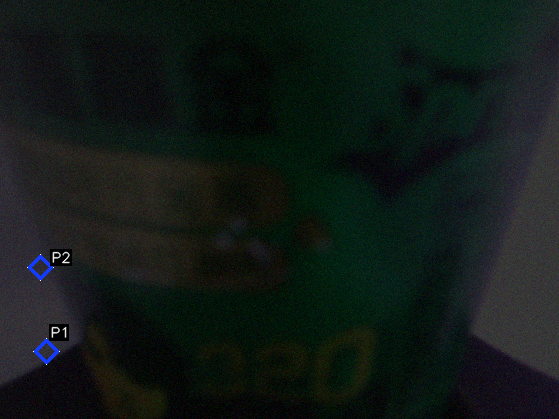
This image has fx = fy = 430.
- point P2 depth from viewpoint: 23.9 cm
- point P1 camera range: 24.7 cm
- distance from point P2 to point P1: 5.0 cm
